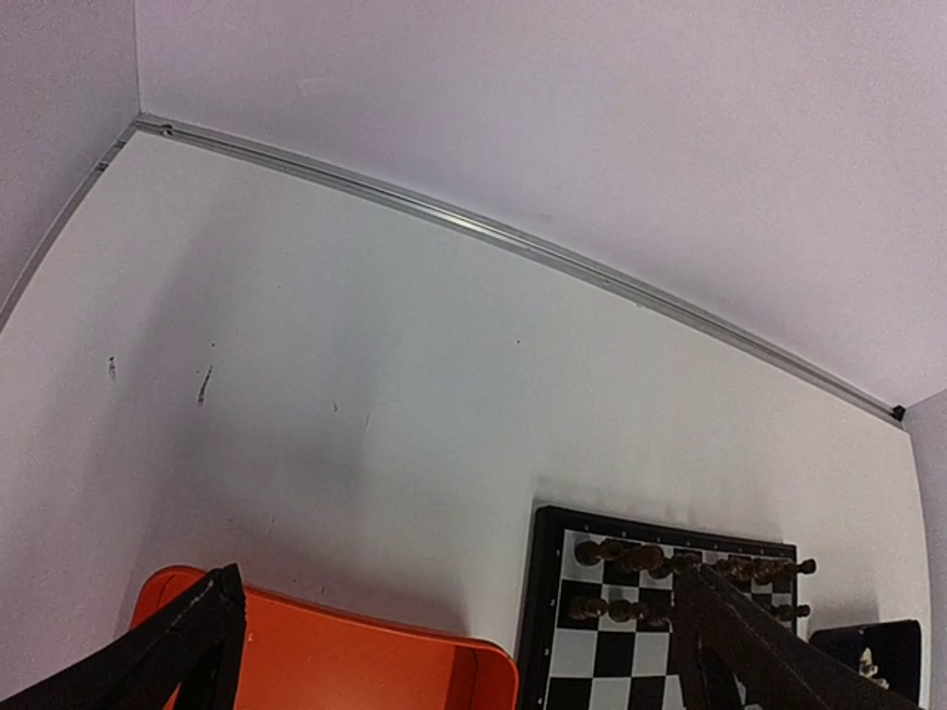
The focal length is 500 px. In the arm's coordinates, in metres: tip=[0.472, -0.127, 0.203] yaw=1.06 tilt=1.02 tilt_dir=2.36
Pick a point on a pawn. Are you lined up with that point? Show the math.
Pawn: pixel (589, 553)
Going straight down, the gripper lands at: (325, 602)
Offset right in the picture ≈ 0.162 m
Offset up in the picture ≈ 0.032 m
Picture right, in the arm's axes = (cos(yaw), sin(yaw)) = (cos(1.06), sin(1.06)) = (0.489, 0.872)
Picture up, in the arm's axes = (-sin(yaw), cos(yaw)) = (-0.872, 0.489)
Move = offset right * picture right + offset up * picture up = 0.162 * (0.489, 0.872) + 0.032 * (-0.872, 0.489) = (0.051, 0.157) m
New position = tip + move = (0.472, -0.127) + (0.051, 0.157) = (0.523, 0.030) m
Length of the move = sqrt(0.051^2 + 0.157^2) = 0.165 m
Lined up (within 0.02 m)? 0.165 >= 0.02, so no
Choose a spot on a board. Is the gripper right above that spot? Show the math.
Board: pixel (594, 664)
Going straight down, the gripper lands at: (325, 602)
Offset right in the picture ≈ 0.168 m
Offset up in the picture ≈ -0.041 m
Picture right, in the arm's axes = (cos(yaw), sin(yaw)) = (cos(1.06), sin(1.06)) = (0.489, 0.872)
Picture up, in the arm's axes = (-sin(yaw), cos(yaw)) = (-0.872, 0.489)
Move = offset right * picture right + offset up * picture up = 0.168 * (0.489, 0.872) + (-0.041) * (-0.872, 0.489) = (0.118, 0.126) m
New position = tip + move = (0.472, -0.127) + (0.118, 0.126) = (0.590, -0.001) m
Length of the move = sqrt(0.118^2 + 0.126^2) = 0.173 m
Lined up (within 0.02 m)? 0.173 >= 0.02, so no
